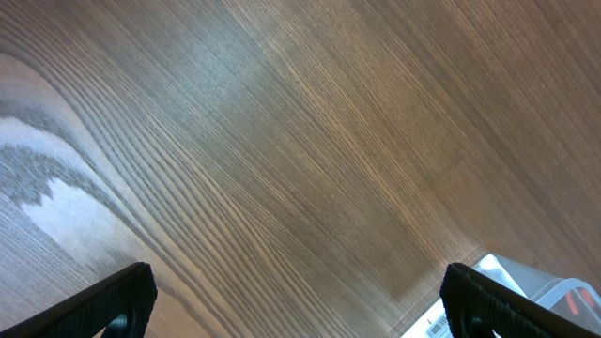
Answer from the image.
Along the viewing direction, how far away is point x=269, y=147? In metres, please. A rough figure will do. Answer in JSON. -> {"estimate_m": 0.31}
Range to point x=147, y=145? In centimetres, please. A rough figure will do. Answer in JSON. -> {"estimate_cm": 29}
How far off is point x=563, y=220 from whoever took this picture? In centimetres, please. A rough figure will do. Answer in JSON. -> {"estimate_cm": 36}
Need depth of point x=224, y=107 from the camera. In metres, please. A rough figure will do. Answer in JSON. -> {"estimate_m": 0.30}
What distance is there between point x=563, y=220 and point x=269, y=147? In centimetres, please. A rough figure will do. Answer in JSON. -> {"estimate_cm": 36}
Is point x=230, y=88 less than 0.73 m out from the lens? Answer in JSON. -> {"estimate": true}
